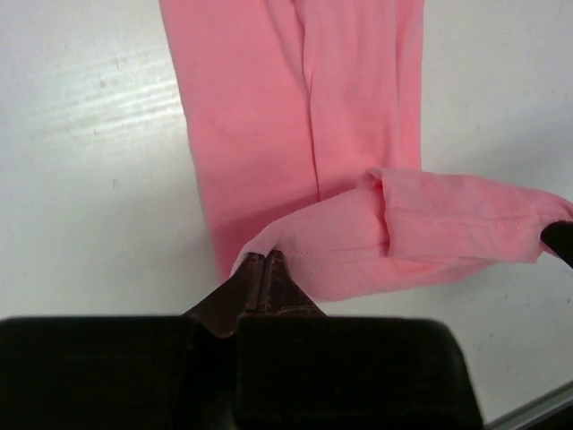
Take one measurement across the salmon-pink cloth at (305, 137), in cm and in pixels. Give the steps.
Physical span ≈ 17.7 cm
Endpoints: (190, 137), (418, 137)
Apparent span = 418 - 190 = 228 px
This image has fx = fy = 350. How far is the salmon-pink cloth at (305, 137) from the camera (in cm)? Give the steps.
Depth = focal length · physical span / apparent span = 350 · 17.7 / 228 = 27.2 cm
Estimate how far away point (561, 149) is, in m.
0.32
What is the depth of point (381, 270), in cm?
17.3
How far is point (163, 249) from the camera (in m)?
0.25
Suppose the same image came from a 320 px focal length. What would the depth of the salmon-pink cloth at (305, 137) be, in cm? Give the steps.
Depth = focal length · physical span / apparent span = 320 · 17.7 / 228 = 24.8 cm
